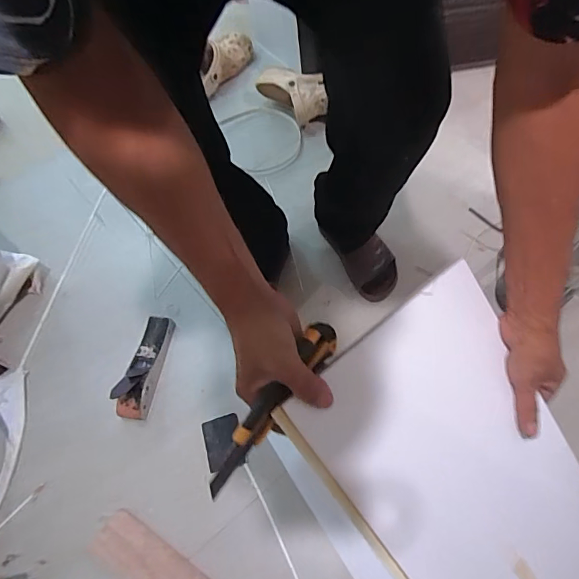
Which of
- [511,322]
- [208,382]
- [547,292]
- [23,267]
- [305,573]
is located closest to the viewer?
[547,292]

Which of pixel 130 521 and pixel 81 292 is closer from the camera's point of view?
pixel 130 521

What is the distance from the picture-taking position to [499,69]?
0.326 meters

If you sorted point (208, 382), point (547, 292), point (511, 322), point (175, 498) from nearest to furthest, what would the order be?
1. point (547, 292)
2. point (511, 322)
3. point (175, 498)
4. point (208, 382)

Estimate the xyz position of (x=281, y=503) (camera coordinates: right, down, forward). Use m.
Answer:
(-0.009, 0.385, 0.739)

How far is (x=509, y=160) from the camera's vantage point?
13.86 inches

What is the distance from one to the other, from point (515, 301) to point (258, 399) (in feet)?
0.902

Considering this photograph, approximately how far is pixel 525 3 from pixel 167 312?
81.5cm

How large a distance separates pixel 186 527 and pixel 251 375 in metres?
0.518

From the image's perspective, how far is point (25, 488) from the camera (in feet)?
2.667

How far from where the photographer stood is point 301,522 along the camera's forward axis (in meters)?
0.731

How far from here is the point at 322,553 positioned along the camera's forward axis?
0.709 meters

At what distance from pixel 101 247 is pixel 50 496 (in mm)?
530

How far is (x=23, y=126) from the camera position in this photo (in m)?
1.214

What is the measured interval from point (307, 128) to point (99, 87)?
0.858 meters

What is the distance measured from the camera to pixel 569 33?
24.7 cm

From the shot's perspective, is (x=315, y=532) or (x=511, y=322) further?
(x=315, y=532)

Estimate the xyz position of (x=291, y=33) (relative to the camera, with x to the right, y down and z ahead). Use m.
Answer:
(0.016, -0.634, 1.128)

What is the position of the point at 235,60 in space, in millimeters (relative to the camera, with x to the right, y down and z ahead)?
(-130, -604, 1218)

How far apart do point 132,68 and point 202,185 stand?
0.312 feet

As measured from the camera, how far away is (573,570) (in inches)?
18.81

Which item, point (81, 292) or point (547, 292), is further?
point (81, 292)

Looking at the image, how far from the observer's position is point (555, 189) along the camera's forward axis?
1.119 feet
